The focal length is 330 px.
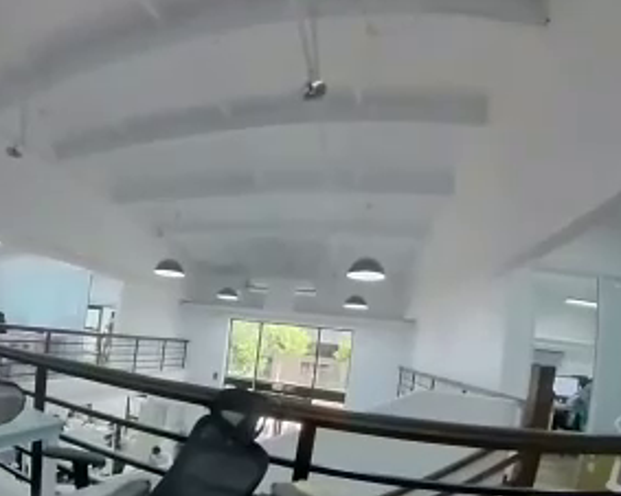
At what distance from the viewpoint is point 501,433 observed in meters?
1.033

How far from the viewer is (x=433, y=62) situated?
2994mm

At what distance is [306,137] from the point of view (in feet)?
13.515

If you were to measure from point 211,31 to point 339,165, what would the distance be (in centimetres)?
264.8

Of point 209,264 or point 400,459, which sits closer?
point 400,459

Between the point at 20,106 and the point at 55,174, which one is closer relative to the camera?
the point at 20,106

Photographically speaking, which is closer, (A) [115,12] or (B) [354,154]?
(A) [115,12]

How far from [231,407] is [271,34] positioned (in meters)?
2.896

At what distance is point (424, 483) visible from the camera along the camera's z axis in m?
1.018

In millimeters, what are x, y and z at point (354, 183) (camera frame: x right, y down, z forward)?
(628, -913, 4900)

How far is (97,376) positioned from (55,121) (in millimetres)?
3772

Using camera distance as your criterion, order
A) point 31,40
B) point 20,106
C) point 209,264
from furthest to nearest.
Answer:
point 209,264, point 20,106, point 31,40

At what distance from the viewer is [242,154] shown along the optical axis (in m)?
4.413

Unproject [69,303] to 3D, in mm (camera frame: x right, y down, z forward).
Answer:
(-3819, 787, 4325)

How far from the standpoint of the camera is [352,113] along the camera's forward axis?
3625mm

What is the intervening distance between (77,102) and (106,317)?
10.960 feet

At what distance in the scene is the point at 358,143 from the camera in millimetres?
4226

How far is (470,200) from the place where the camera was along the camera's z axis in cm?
410.5

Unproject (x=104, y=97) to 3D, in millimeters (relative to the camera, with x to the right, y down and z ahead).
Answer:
(-2135, -1777, 3140)

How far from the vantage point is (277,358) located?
5772mm

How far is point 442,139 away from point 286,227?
2.823 metres

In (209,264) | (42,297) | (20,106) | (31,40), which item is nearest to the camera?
(31,40)

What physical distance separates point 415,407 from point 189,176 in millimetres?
4272
